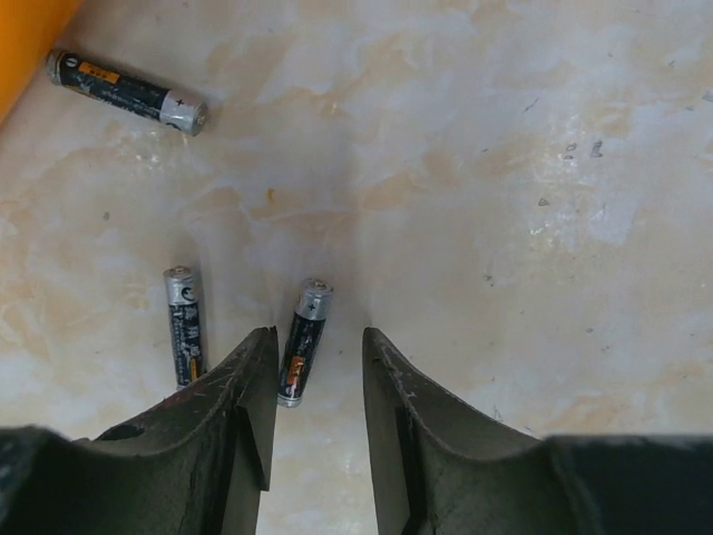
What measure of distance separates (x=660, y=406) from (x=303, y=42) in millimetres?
155

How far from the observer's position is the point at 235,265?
0.148 m

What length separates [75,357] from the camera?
161mm

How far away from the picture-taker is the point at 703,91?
5.00 inches

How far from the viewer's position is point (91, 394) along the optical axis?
0.544 ft

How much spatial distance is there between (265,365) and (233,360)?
0.011 m

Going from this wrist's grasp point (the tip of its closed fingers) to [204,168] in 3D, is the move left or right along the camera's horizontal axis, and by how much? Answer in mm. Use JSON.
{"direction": "left", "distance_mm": 32}

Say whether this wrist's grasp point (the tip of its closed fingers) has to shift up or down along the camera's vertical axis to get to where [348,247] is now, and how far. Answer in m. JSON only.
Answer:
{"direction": "up", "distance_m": 0.027}

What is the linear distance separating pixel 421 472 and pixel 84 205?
0.430 ft

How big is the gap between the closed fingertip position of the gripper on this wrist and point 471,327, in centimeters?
4.8

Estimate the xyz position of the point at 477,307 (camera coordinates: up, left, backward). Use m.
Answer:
(-0.012, -0.037, -0.149)

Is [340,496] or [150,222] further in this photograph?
[340,496]

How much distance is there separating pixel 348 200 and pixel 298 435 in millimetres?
85

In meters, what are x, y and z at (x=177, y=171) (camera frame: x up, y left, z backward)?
(0.028, 0.052, -0.138)

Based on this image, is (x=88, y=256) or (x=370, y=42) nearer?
(x=370, y=42)

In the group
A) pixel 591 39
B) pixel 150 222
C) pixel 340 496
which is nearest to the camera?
pixel 591 39

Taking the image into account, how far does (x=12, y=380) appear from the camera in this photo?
16.6 centimetres

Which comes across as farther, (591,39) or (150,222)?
(150,222)

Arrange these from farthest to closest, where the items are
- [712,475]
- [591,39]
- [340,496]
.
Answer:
[340,496] → [591,39] → [712,475]

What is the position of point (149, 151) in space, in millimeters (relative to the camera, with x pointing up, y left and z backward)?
(34, 60, -137)

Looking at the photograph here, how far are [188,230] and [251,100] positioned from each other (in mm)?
43

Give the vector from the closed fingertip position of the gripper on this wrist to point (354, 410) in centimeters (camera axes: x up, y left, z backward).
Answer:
(-2.7, -1.2, -1.5)

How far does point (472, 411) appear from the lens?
8.6 centimetres

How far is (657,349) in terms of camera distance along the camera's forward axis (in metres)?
0.151

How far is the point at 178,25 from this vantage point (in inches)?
4.94

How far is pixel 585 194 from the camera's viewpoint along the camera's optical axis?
13.7 cm

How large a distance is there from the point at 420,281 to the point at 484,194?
1.23 inches
